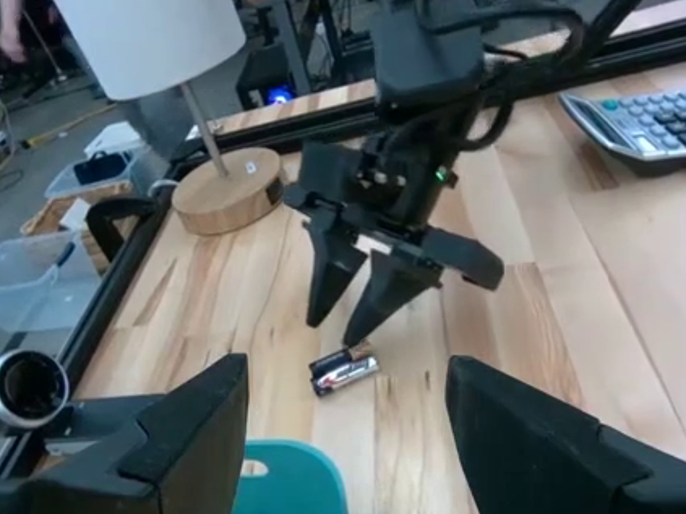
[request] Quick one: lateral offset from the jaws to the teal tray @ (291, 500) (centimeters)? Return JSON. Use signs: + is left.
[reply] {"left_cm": 1.6}
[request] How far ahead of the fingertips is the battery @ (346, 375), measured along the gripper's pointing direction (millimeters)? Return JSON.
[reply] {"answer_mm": 237}
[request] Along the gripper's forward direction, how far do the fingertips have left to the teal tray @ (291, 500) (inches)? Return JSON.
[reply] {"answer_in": 5.2}
